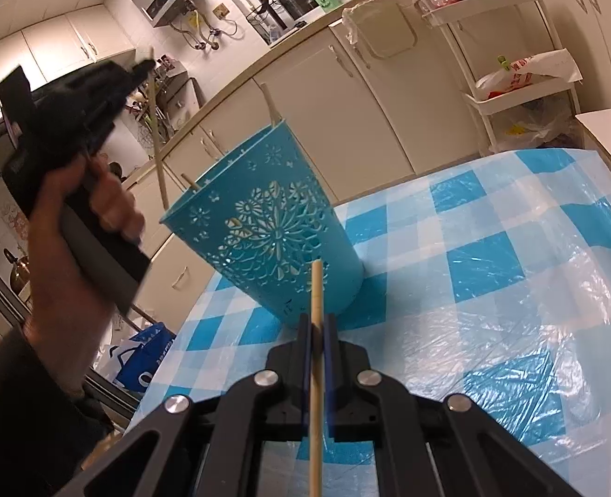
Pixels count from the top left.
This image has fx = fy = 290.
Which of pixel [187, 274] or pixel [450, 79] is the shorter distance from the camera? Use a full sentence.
Checking pixel [187, 274] against pixel [450, 79], the one with less depth is pixel [450, 79].
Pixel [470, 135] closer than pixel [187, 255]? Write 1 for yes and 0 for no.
1
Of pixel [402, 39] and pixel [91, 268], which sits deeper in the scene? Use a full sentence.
Comparing how far pixel [402, 39] and pixel [91, 268] are from the camera, the farther is pixel [402, 39].
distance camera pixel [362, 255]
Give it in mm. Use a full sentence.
From the viewpoint of this photo, pixel [362, 255] is 297 millimetres away.
